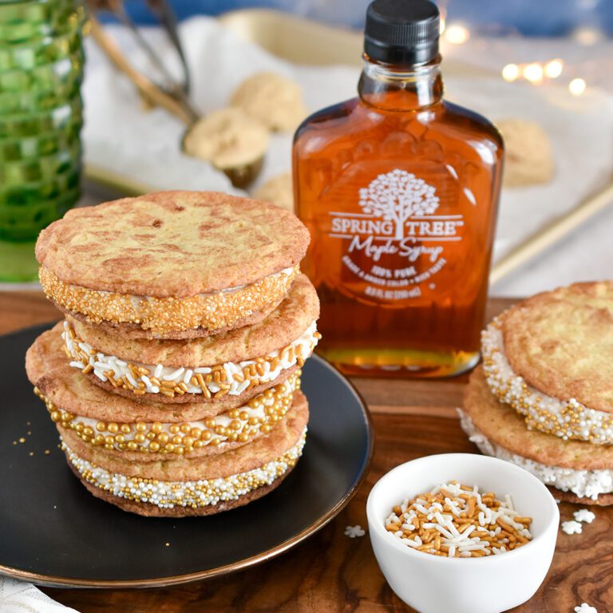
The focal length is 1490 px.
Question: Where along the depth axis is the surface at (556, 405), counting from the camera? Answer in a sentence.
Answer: I'd say 53.8 centimeters.

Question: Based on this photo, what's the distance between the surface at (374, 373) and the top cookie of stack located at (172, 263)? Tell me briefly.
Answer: Around 16.9 centimeters.

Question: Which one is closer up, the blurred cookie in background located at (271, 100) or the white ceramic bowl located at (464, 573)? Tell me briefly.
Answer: The white ceramic bowl, it seems.

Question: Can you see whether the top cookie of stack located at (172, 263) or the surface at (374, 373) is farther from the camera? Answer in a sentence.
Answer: The surface at (374, 373) is deeper.

